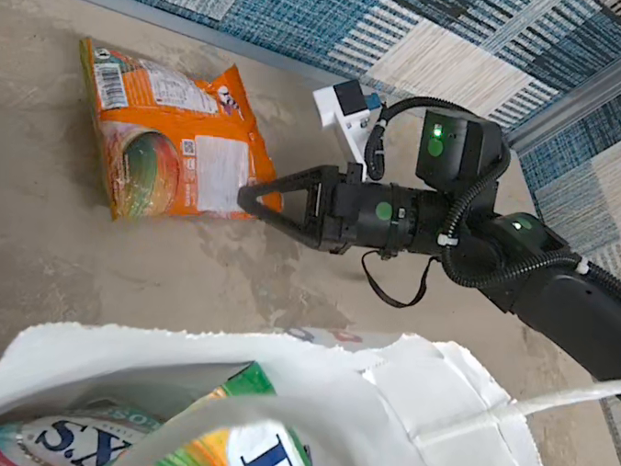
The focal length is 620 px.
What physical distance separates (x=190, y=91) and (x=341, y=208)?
0.511ft

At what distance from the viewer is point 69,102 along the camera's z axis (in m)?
0.51

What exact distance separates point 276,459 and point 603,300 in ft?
0.99

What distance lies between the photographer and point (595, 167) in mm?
906

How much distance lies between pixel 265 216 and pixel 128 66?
0.514ft

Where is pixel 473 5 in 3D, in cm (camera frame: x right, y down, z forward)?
(19.9, -25.9, 70.9)

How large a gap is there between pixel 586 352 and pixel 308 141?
350 millimetres

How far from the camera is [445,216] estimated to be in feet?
1.75

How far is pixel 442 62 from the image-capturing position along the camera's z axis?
2.607 ft

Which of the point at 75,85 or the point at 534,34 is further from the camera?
the point at 534,34

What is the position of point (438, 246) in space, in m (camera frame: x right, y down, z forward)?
(0.116, 0.010, 0.537)

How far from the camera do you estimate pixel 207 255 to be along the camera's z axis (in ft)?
1.74

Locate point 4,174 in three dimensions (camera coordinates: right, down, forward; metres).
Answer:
(-0.202, -0.040, 0.458)

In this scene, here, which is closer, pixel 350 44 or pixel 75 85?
pixel 75 85

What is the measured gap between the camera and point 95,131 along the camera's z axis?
492 mm

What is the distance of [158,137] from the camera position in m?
0.50

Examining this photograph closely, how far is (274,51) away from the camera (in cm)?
71.0

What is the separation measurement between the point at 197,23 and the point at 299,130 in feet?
0.47

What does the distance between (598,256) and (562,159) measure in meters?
0.16

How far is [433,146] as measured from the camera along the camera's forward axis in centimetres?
52.9
